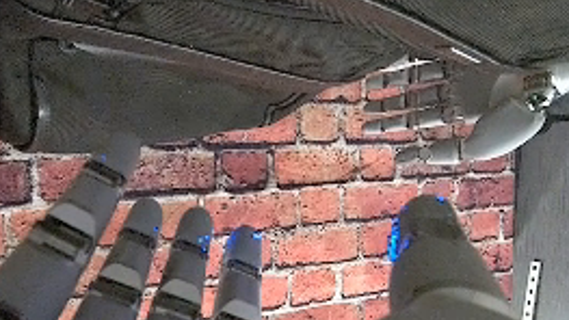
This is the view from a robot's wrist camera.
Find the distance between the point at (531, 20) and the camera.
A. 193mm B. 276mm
B.
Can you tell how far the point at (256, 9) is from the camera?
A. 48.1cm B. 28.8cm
B.
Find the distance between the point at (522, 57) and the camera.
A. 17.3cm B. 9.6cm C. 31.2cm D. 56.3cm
C.
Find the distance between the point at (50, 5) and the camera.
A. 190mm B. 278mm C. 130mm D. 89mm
B.
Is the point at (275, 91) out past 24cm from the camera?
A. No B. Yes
B.
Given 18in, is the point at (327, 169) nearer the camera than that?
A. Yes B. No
B.
